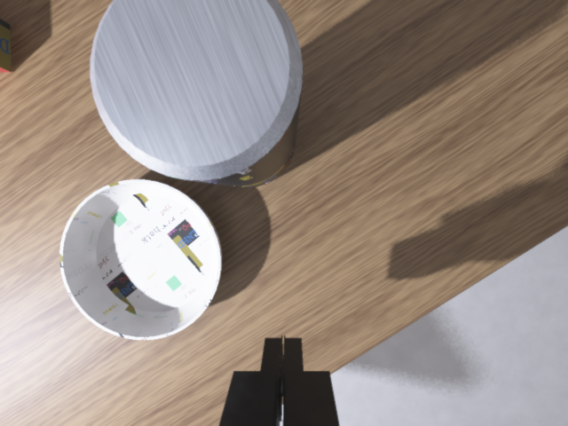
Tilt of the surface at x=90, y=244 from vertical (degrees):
40
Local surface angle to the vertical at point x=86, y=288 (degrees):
23
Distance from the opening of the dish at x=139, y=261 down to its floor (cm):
2.0
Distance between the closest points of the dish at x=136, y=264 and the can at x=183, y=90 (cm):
2.0
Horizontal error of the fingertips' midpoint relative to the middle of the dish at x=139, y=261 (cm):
10.4
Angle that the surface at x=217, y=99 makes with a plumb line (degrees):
90
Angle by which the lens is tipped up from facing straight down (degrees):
4
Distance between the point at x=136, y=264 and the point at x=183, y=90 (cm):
16.4
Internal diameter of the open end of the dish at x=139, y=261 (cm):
10.2
